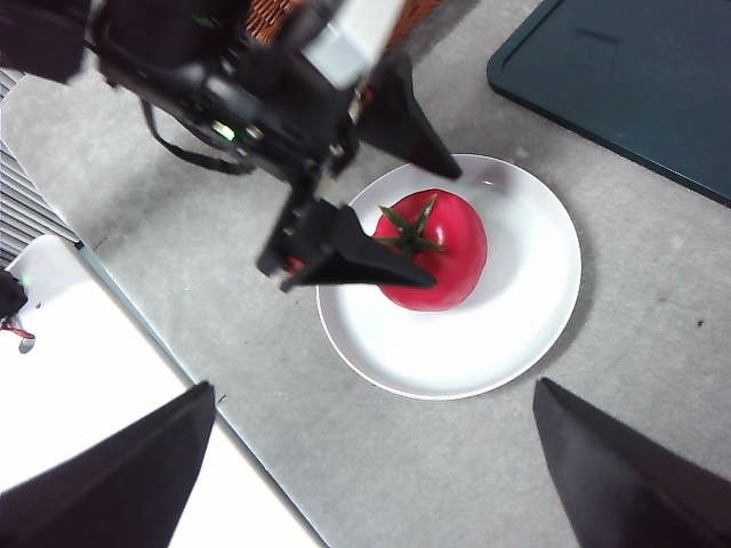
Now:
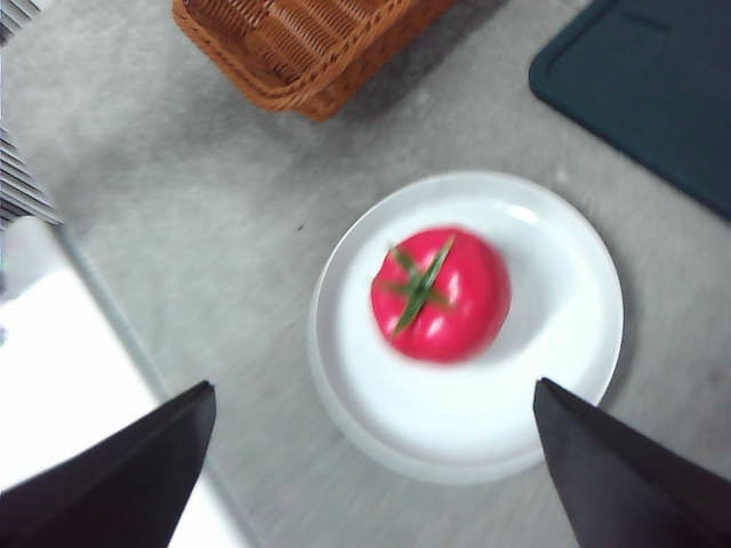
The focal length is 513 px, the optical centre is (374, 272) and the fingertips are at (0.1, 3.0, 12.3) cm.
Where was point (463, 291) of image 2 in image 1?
[447, 234]
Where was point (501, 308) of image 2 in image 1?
[480, 256]
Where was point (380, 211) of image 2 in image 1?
[370, 193]
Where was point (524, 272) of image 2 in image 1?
[496, 234]
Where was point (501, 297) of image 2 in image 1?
[479, 244]
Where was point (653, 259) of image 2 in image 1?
[602, 212]
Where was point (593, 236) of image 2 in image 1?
[551, 198]
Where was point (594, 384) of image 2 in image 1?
[562, 313]
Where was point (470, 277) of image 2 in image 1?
[452, 224]
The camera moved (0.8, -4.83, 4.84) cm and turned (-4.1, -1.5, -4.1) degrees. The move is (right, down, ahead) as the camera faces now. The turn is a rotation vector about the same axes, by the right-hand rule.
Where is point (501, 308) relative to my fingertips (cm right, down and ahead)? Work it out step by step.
In image 1: (480, 256)
Lens distortion: small
Corrected for the turn = (480, 256) rotated by (4.1, 1.5, 4.1) degrees = (497, 227)
Shift in y = 227 − 308 = -81 px
Pixels from centre = 227 − 272 = -45 px
Depth = (focal length × move down − pixels from centre × move ahead) / shift = (513 × (-4.83) − (-45) × 4.84) / (-81) = (-2477.79 − (-217.8)) / (-81) = -2259.99 / (-81) = 27.9 cm
Right of the camera = (x − centre x) × depth / focal length = (501 − 374) × 27.9 / 513 = 6.9 cm
Down from the camera = (y − centre y) × depth / focal length = (308 − 272) × 27.9 / 513 = 2.0 cm
From the fingertips = (right, down, depth) − fingertips = (6.9, 2.0, 27.9) − (0.1, 3.0, 12.3) = (6.8, -1.0, 15.6) cm
Between the fingers? no
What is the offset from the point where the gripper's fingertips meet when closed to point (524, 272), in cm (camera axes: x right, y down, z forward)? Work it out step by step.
In image 1: (496, 234)
Lens distortion: small
Corrected for the turn = (496, 234) rotated by (4.1, 1.5, 4.1) degrees = (515, 206)
Shift in y = 206 − 272 = -66 px
Pixels from centre = 206 − 272 = -66 px
Depth = (focal length × move down − pixels from centre × move ahead) / shift = (513 × (-4.83) − (-66) × 4.84) / (-66) = (-2477.79 − (-319.44)) / (-66) = -2158.35 / (-66) = 32.7 cm
Right of the camera = (x − centre x) × depth / focal length = (524 − 374) × 32.7 / 513 = 9.6 cm
Down from the camera = (y − centre y) × depth / focal length = (272 − 272) × 32.7 / 513 = 0.0 cm
From the fingertips = (right, down, depth) − fingertips = (9.6, 0.0, 32.7) − (0.1, 3.0, 12.3) = (9.5, -3.0, 20.4) cm
Between the fingers? no
